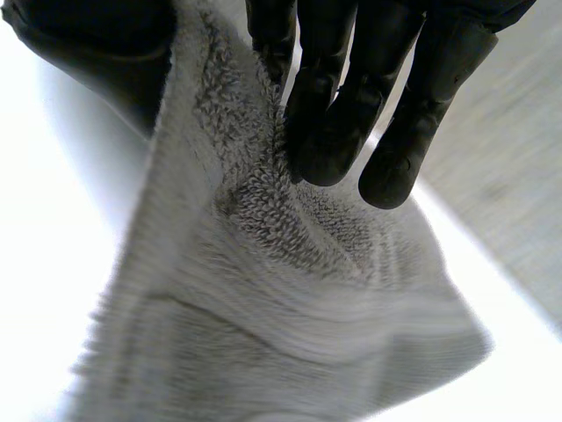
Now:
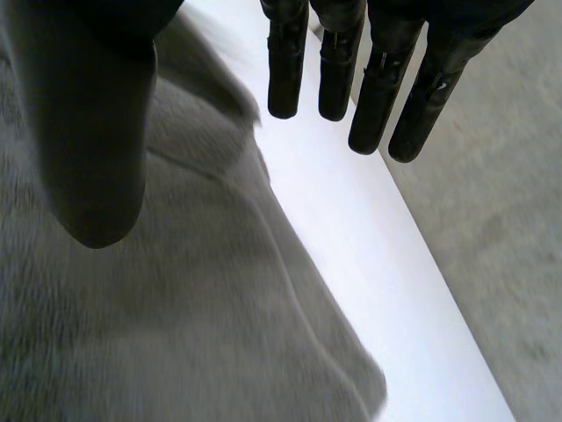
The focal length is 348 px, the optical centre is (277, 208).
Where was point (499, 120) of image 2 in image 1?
out of view
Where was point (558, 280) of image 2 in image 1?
[485, 124]
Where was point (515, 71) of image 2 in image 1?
out of view
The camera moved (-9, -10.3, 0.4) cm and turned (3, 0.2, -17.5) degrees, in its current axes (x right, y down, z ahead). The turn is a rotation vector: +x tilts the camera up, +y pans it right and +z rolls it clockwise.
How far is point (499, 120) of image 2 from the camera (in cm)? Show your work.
In image 1: out of view, so can't triangulate
Estimated depth ≈ 56.0 cm
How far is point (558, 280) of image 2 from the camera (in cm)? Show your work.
In image 1: (485, 124)
Lens distortion: small
Without the rotation = (485, 124) rotated by (-3, -0.2, 17.5) degrees = (495, 208)
Disparity in y = 208 − 280 = -72 px
Pixels from centre = 208 − 208 = 0 px
Depth = (focal length × move down − pixels from centre × move ahead) ÷ disparity = (348 × (-10.3) − 0 × 0.4) ÷ (-72) = (-3584.4 − 0) ÷ (-72) = -3584.4 ÷ (-72) = 49.8 cm
